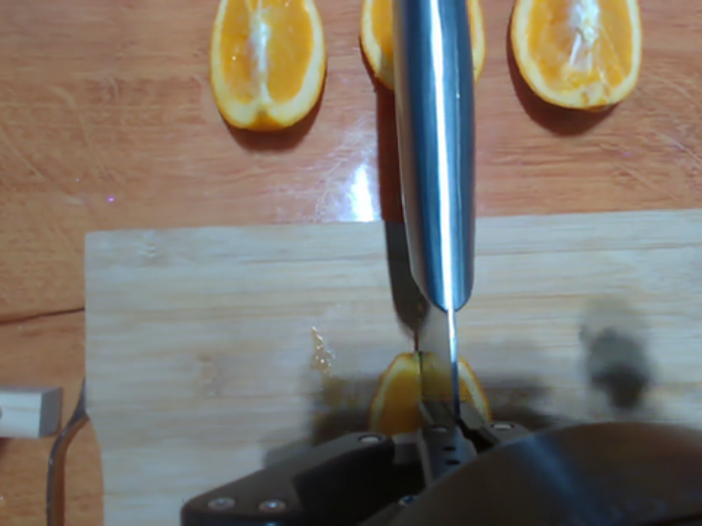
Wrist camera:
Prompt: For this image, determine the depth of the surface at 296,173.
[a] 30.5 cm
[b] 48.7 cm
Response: a

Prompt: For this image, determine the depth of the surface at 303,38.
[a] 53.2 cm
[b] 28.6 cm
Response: b

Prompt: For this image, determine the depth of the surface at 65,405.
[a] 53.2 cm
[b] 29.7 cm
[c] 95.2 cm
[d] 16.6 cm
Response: b

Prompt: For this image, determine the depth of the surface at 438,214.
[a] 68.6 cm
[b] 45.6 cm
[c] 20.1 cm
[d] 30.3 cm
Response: c

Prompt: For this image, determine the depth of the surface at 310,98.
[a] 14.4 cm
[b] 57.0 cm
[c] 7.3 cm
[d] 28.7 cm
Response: d

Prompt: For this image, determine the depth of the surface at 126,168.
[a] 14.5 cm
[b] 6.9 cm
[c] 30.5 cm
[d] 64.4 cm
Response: c

